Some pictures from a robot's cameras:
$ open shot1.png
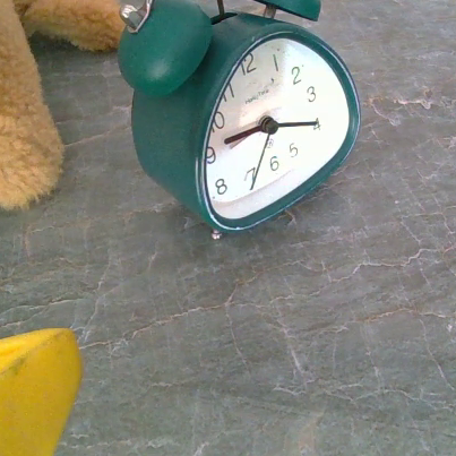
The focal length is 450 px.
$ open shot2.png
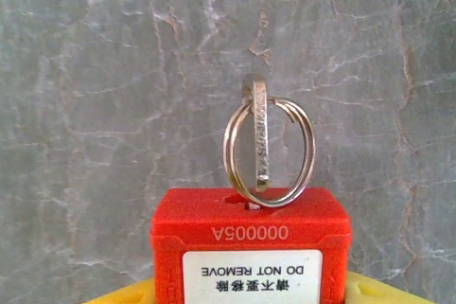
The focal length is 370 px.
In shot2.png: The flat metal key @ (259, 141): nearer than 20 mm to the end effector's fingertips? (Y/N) N.
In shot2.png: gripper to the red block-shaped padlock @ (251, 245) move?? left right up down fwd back Left: 0 mm, then up: 26 mm, then back: 13 mm.
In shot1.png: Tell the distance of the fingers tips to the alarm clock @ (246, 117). Around 100 mm.
